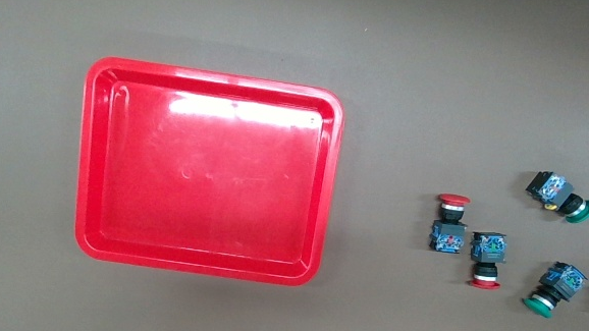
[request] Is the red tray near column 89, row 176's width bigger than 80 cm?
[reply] nope
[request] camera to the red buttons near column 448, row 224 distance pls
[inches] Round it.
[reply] roughly 21 in
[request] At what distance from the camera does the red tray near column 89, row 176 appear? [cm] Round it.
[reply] roughly 52 cm
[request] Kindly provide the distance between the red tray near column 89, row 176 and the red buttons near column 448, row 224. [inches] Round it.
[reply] roughly 19 in
